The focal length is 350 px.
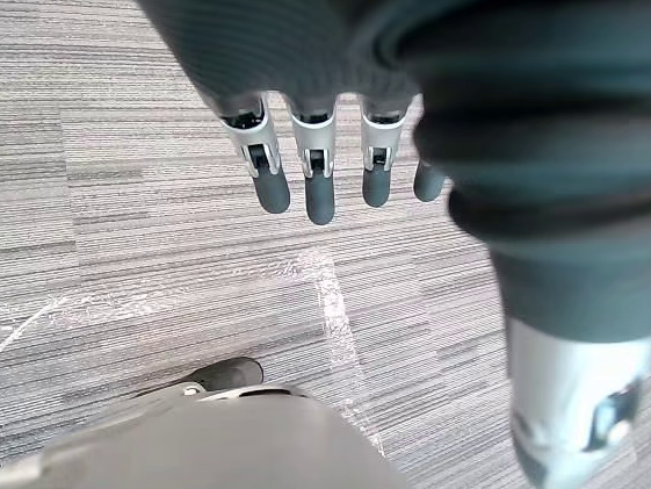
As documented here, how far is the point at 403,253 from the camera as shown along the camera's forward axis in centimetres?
64.5

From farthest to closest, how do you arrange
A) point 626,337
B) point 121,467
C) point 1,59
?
point 1,59
point 121,467
point 626,337

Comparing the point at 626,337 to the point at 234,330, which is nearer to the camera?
the point at 626,337

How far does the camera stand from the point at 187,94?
58.3 centimetres

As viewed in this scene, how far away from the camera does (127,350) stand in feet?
1.649

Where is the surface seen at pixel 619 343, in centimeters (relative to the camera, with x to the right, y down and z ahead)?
(5.1, 1.7, 5.8)

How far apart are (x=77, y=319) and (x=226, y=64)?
21.32 inches

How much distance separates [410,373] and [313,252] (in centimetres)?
27.6

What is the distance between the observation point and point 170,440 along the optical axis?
20.1 cm

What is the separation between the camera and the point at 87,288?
504mm

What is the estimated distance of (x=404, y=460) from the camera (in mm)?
581

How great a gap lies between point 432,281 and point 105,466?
56.7 cm

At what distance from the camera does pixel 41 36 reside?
1.776ft

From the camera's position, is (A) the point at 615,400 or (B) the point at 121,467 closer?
(A) the point at 615,400

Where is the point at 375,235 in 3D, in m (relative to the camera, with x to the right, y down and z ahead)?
(0.092, -0.017, 0.635)

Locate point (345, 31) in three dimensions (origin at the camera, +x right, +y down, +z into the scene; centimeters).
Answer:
(0.4, -3.9, 6.6)

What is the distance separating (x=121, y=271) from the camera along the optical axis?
0.517 m

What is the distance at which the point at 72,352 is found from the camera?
48.7 centimetres

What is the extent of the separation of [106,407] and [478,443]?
0.618m

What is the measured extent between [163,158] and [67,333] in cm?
28.1

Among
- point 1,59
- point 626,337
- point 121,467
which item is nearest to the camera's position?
point 626,337

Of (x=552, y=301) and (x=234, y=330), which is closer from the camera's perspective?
(x=552, y=301)

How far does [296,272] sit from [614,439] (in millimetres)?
524
